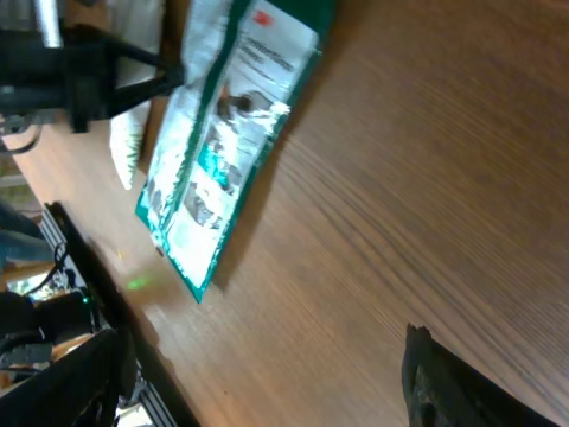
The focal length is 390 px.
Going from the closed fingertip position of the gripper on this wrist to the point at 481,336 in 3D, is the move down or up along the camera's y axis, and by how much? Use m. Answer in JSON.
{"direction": "down", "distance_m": 0.034}

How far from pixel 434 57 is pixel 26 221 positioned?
80.33 inches

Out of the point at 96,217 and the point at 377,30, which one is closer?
the point at 377,30

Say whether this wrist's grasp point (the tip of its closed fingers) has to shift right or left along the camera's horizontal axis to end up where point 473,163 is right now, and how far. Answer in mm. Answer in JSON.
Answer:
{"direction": "right", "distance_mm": 106}

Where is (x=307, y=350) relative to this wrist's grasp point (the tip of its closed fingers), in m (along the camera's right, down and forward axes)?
(0.025, 0.075, 0.215)

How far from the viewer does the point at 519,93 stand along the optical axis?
0.19m

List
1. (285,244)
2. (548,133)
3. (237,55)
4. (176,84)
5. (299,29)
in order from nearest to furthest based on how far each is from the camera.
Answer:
(548,133), (299,29), (237,55), (285,244), (176,84)

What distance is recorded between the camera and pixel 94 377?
80 millimetres

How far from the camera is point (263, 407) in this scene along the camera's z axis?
0.36m

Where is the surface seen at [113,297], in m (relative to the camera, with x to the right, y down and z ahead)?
(-0.242, 0.118, 0.526)

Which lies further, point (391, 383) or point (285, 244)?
point (285, 244)

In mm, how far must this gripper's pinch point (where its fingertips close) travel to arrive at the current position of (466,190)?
165

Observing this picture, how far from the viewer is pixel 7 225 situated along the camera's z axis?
167.2 cm

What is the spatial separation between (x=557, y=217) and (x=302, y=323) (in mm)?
184

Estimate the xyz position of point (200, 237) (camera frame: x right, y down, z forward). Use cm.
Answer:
(-7.6, 2.2, 34.5)

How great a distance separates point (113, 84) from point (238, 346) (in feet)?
0.84

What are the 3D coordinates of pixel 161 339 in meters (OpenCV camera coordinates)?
(-0.151, 0.155, 0.461)

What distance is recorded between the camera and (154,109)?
15.07 inches

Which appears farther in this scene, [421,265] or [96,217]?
[96,217]

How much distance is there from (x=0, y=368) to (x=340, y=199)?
1.442ft

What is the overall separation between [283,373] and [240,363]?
0.06m

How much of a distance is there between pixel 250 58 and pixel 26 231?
1874mm

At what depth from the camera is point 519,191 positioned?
0.20 metres

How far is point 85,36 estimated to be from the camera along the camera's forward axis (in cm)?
26.4

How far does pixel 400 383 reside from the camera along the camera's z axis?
0.26m

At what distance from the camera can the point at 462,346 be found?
230 mm

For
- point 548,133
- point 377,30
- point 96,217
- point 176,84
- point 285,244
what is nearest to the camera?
point 548,133
